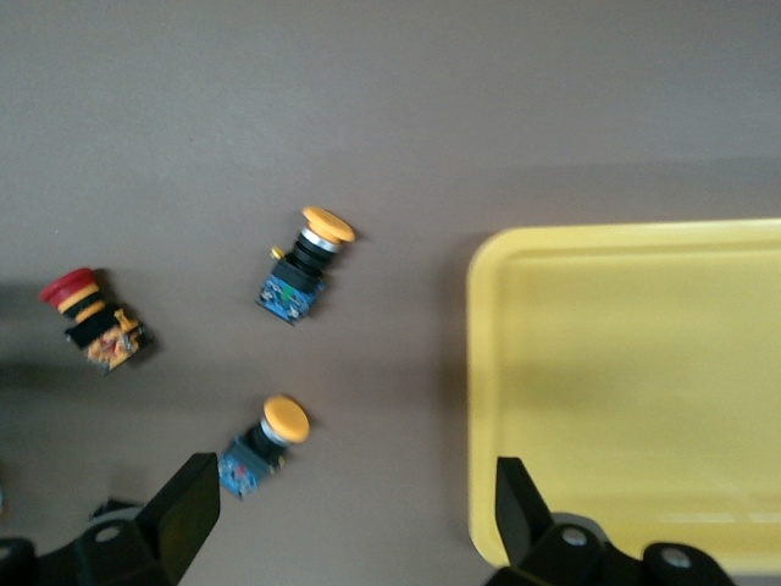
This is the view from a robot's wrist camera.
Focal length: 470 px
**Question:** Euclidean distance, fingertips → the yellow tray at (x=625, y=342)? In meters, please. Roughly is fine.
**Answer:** About 0.26 meters

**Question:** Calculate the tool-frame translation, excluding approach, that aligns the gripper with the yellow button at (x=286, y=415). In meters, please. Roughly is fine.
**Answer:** 0.07 meters left, 0.05 meters down

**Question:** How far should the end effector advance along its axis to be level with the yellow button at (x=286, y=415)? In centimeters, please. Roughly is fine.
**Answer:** About 19 centimeters

